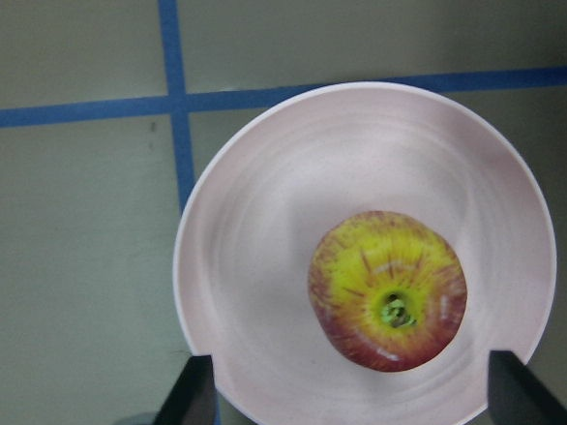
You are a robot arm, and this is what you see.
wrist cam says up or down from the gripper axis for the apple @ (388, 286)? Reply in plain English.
For the jaws to point directly at the apple @ (388, 286), the camera frame direction is up.
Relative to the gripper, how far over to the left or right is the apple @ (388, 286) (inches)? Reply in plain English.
The lateral move that lines the hand up with the apple @ (388, 286) is 0.8 inches to the right.
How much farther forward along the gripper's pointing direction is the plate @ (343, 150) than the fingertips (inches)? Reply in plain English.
The approach-axis offset between the TCP and the plate @ (343, 150) is 3.5 inches.
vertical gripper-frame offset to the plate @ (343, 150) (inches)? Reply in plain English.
In the tool frame, the up-or-down offset from the tool line to the plate @ (343, 150) is 3.0 inches up.
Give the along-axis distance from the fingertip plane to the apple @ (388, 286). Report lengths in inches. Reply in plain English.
For the fingertips to be even with the apple @ (388, 286), the arm must advance 1.1 inches.
